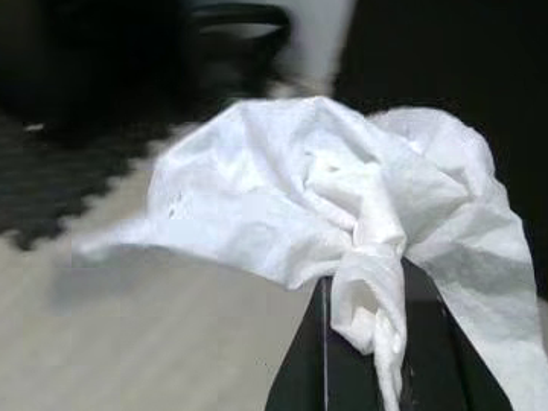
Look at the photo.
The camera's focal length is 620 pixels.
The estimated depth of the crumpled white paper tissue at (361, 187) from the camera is 11 centimetres.
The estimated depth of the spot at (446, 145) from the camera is 13 centimetres.
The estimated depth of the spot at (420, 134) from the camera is 13 centimetres.
